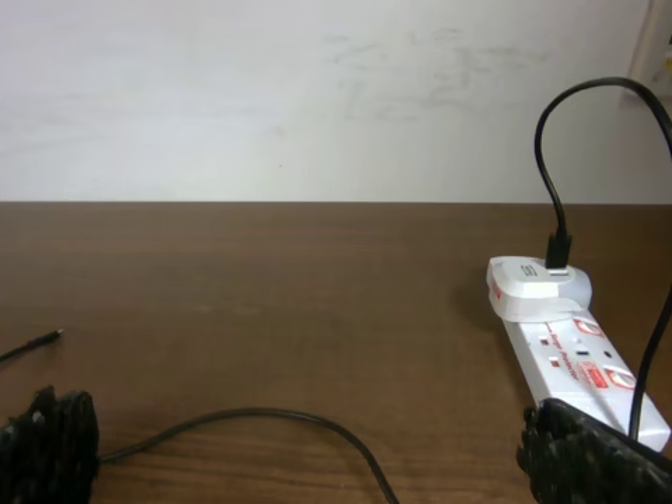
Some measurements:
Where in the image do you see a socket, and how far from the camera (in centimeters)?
column 569, row 349, 32.9 cm
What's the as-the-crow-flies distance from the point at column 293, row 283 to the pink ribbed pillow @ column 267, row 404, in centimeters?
not in view
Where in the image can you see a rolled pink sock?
no rolled pink sock in view
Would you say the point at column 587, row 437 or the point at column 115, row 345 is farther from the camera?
point at column 115, row 345
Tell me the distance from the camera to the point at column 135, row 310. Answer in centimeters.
41.6
